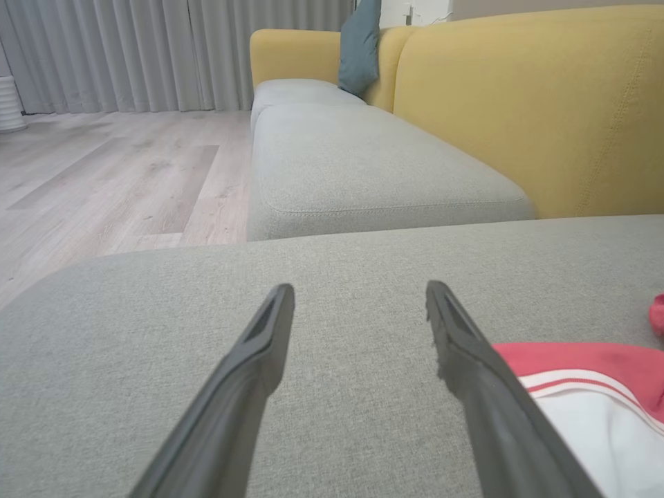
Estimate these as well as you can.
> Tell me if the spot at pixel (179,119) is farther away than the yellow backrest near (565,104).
Yes
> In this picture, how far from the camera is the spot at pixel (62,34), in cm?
297.8 centimetres
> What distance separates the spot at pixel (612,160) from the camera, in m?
0.570 metres
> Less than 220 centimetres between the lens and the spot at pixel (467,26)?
Yes
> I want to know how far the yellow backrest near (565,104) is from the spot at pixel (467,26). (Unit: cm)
55.0 centimetres
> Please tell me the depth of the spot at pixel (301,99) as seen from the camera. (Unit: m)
1.561 metres
